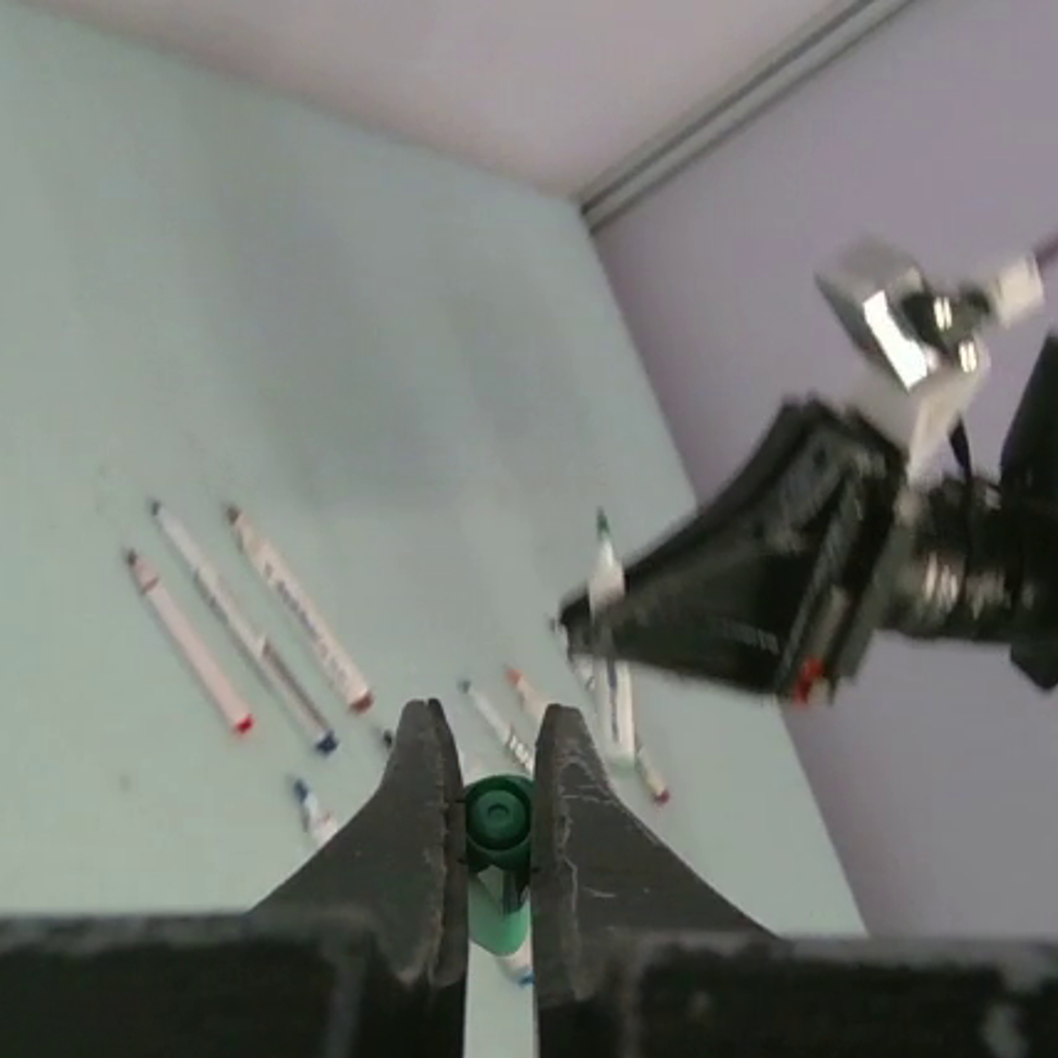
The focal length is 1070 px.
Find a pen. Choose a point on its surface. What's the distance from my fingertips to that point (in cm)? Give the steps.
Where the fingertips would meet: pixel (505, 724), depth: about 14.9 cm
Pen: pixel (256, 645), depth: about 46.7 cm
Ahead = object depth - fingertip depth = 46.7 - 14.9 = 31.8 cm
Right of the fingertips: about -11.4 cm
Down from the fingertips: about 0.3 cm
Total distance = sqrt(ahead^2 + right^2 + down^2) = sqrt(31.8^2 + (-11.4)^2 + 0.3^2) = 33.8 cm
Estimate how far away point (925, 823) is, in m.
0.828
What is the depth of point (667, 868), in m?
0.088
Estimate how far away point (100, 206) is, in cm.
49.9
